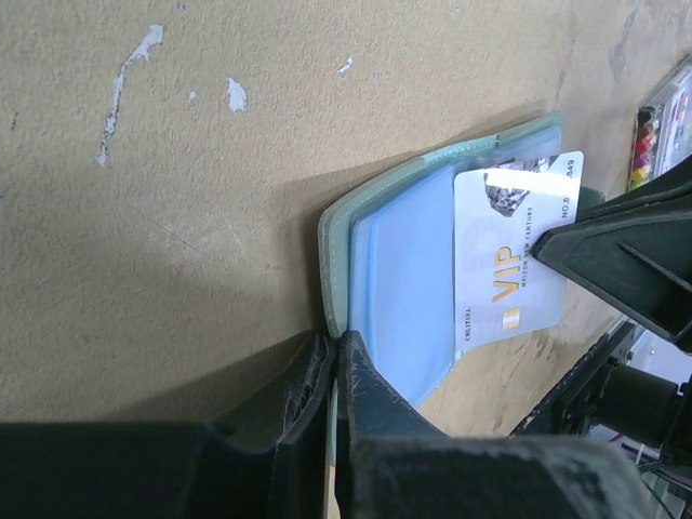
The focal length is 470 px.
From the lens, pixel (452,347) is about 0.200 m away.
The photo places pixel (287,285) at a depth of 0.137 m.
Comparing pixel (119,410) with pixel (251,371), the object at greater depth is pixel (251,371).
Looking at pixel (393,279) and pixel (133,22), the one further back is pixel (393,279).
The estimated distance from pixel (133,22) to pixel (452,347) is 0.164 m.
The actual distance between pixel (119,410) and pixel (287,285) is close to 0.053 m.
